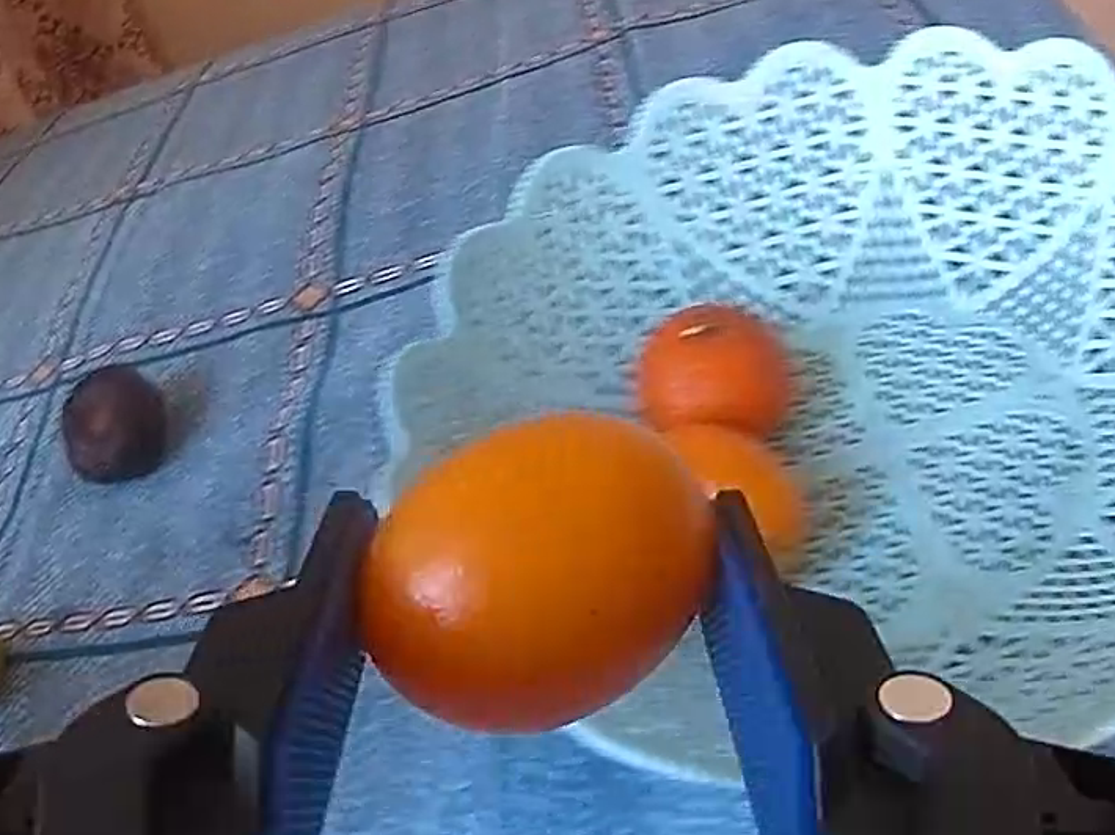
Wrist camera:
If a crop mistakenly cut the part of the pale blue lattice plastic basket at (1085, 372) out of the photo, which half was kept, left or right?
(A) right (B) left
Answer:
(B) left
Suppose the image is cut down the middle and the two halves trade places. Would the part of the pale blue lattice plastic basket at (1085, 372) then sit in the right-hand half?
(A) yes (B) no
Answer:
(B) no
